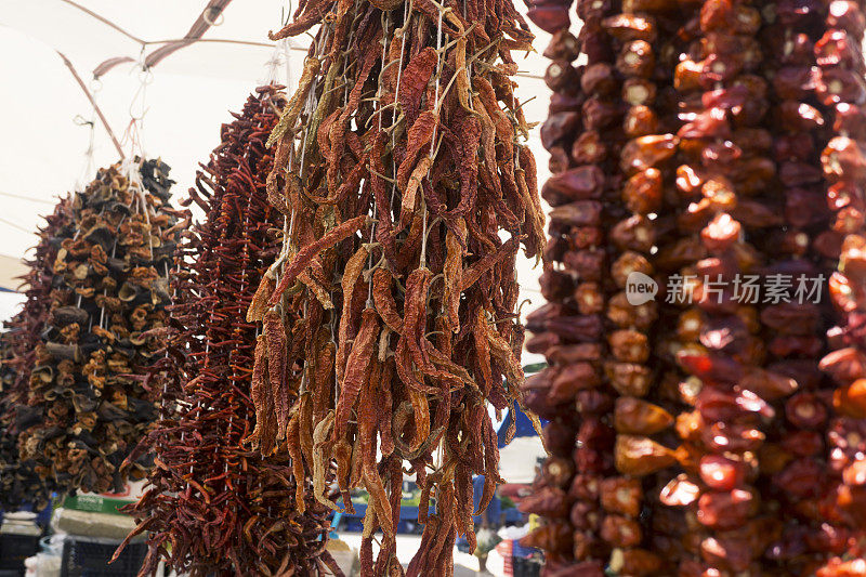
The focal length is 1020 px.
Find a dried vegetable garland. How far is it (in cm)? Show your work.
Position in the image: (101, 332)
Edge pixels: (68, 488), (133, 167)
Span in pixels = √((133 - 68)² + (488 - 167)²) = 328 px
Physical span ≈ 70.0 cm
Depth = focal length × physical span / span in pixels = 1020 × 70.0 / 328 = 217.7 cm
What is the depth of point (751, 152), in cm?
111.1
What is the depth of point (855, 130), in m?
1.095
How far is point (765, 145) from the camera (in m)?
1.109
